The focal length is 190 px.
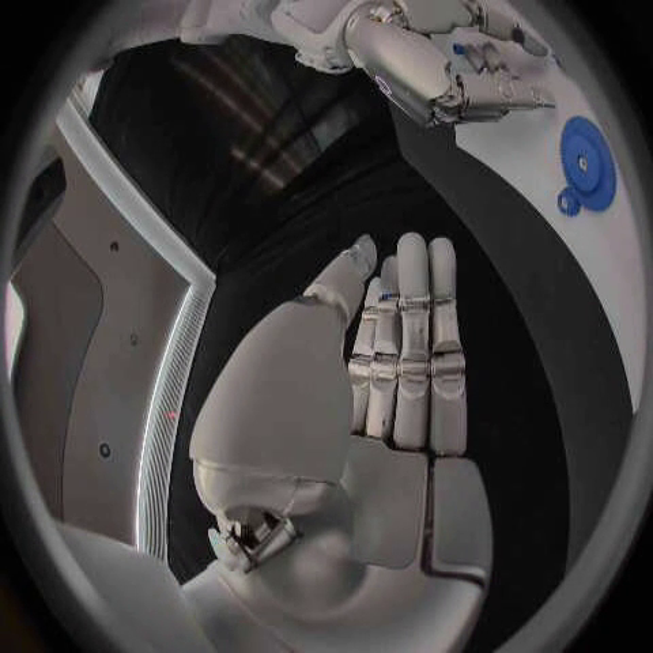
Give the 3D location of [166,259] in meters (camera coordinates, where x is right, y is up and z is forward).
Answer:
(-1.435, 0.487, 1.238)

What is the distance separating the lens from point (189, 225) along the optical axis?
48.94 inches

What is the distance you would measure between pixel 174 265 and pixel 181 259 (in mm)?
83

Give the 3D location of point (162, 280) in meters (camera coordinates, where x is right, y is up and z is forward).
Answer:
(-1.494, 0.336, 1.261)

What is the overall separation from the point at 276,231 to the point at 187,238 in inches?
35.05

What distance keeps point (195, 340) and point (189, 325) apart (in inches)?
5.37

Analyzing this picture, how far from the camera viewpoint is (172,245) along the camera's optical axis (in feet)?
4.075

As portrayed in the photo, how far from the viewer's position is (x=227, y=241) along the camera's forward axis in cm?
147.1

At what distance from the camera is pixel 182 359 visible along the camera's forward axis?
144.8cm

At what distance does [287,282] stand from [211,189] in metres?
0.856

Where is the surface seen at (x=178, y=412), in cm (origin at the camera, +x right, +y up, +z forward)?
(-132.5, -61.5, 126.7)

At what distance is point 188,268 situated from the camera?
57.99 inches

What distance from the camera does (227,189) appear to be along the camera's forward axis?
1.087 m

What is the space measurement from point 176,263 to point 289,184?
3.932 feet

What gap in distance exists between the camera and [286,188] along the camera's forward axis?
1.165 metres

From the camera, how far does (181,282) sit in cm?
147.1

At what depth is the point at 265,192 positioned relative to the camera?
1164mm
